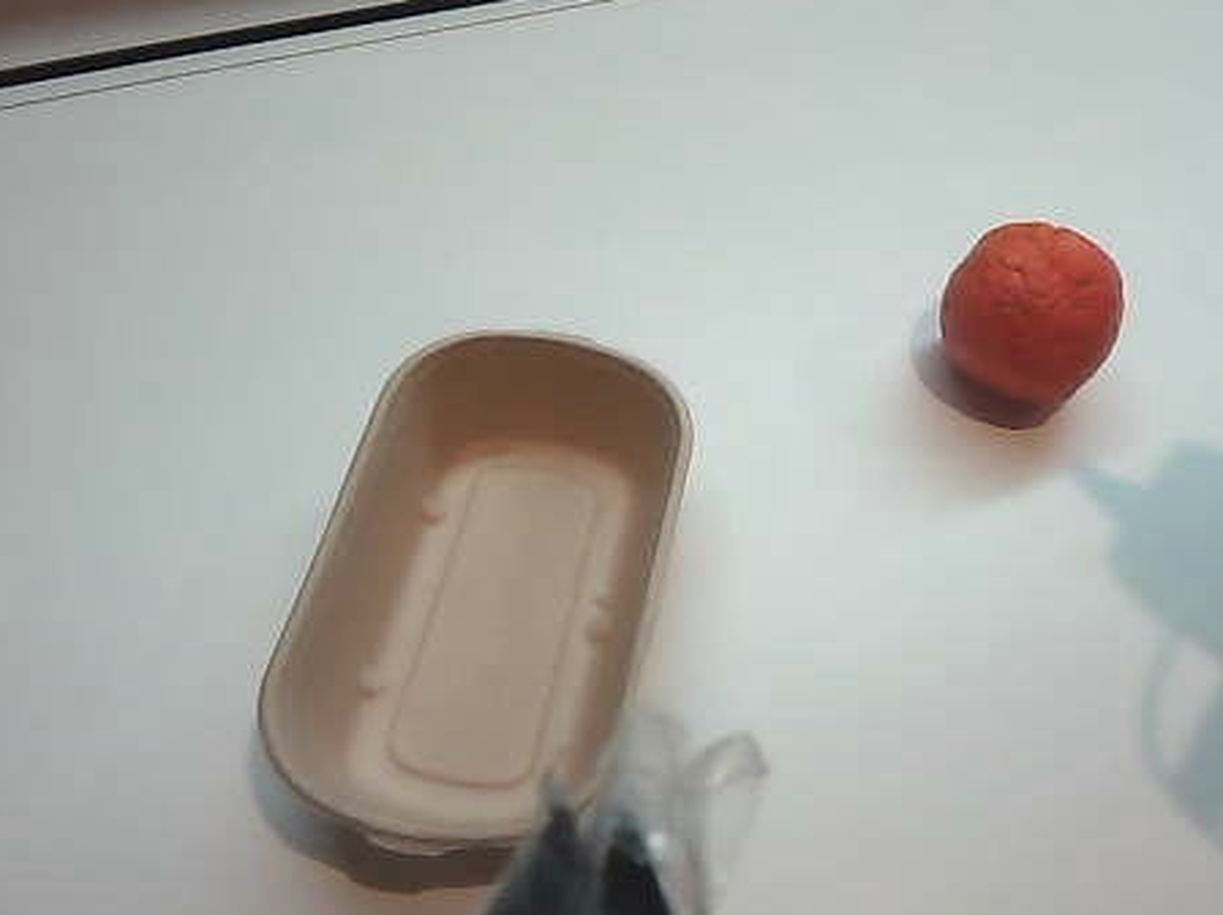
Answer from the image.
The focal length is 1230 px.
Quick one: in the image, is the beige oblong pulp-paper lunchbox located at (461, 638) right of the wrinkled red-orange ball or left of it?
Left
With the gripper fingers opening to 15 centimetres, is the wrinkled red-orange ball too wide to fit between them?
No
Judging by the image, which way, down or up, should the wrinkled red-orange ball go to reach the beige oblong pulp-paper lunchbox located at (461, 638)?
Down
